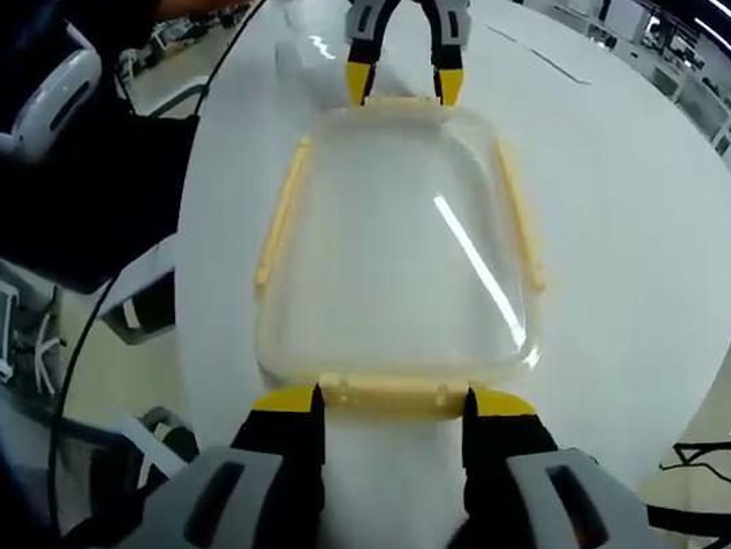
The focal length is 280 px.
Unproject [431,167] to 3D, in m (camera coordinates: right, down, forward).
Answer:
(0.050, -0.084, 0.207)

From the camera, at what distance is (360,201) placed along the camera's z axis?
0.20 m

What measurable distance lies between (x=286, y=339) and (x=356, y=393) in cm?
6.4

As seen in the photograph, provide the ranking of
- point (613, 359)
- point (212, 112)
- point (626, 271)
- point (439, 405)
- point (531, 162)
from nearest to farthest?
1. point (439, 405)
2. point (613, 359)
3. point (626, 271)
4. point (531, 162)
5. point (212, 112)

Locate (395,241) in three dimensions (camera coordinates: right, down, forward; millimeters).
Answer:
(19, -21, 181)

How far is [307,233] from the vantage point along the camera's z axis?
189 millimetres

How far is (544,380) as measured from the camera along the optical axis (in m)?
0.14

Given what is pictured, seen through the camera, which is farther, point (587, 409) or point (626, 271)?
point (626, 271)

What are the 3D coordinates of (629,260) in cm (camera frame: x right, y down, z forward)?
(21.7, -1.0, 15.9)

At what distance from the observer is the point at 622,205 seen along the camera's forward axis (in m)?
0.18

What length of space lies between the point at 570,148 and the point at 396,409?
0.29m

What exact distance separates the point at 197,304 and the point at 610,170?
40.0cm

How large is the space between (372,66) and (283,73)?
0.21 metres

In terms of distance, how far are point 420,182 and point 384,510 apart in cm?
21.7

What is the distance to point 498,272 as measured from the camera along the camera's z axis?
16.6 cm

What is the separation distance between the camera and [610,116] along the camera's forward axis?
25.3 centimetres

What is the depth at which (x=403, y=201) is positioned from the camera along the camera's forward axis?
0.19 metres

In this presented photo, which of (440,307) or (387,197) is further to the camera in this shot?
(387,197)

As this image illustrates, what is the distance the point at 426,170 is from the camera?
0.21m

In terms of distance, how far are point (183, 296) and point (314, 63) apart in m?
0.35

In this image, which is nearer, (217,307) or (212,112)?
(217,307)

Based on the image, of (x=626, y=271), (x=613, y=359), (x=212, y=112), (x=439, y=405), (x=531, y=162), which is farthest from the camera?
(x=212, y=112)

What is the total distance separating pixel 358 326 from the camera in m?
0.16
